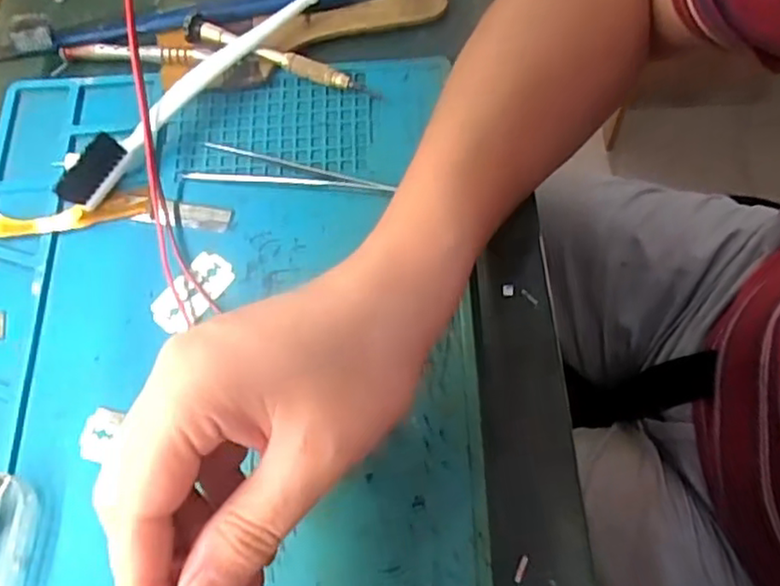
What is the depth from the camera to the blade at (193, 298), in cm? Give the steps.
Edge pixels: (226, 260), (159, 327)
Actual span across the view ≈ 4.6 cm
Apparent span = √((226 - 159)² + (327 - 260)²) = 95 px
Focal length ≈ 670 px
Depth = focal length · actual span / apparent span = 670 · 4.6 / 95 = 32.4 cm
